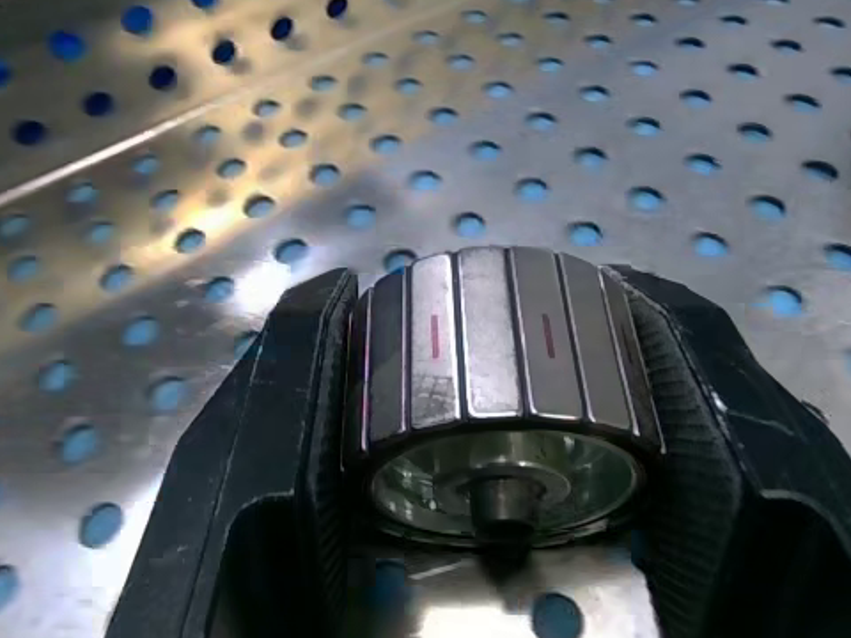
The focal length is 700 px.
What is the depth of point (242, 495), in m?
0.06
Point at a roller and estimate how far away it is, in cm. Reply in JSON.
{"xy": [491, 380], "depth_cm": 7.0}
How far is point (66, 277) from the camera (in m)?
0.13
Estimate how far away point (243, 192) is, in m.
0.14
